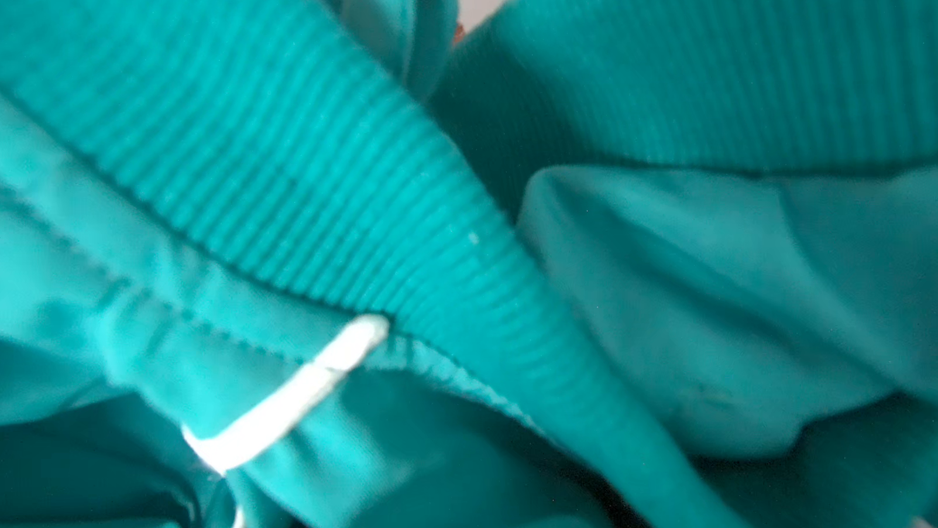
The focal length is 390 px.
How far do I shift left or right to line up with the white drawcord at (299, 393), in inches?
It's 1 in to the left.
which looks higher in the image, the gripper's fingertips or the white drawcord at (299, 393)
The white drawcord at (299, 393) is higher in the image.
